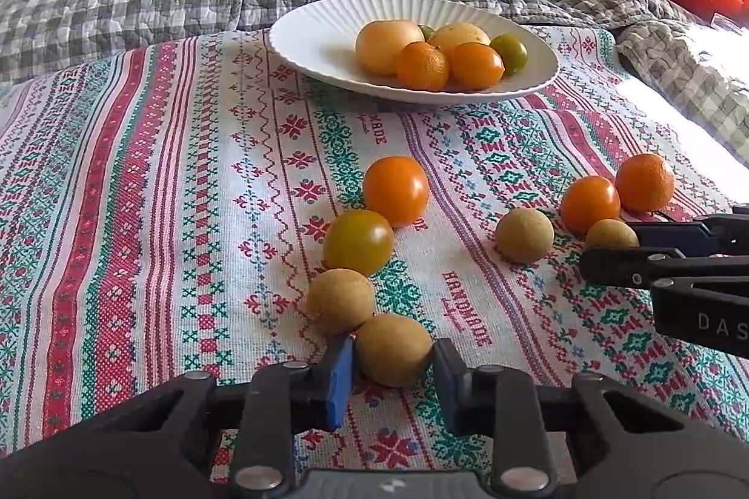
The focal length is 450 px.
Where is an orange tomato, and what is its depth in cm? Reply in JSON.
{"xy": [394, 188], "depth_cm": 20.9}
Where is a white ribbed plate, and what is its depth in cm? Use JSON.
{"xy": [313, 37], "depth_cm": 31.8}
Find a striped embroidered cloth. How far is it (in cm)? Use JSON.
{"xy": [125, 220], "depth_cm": 19.9}
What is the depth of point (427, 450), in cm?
14.4
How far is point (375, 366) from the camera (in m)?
0.152
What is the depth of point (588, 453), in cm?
7.3
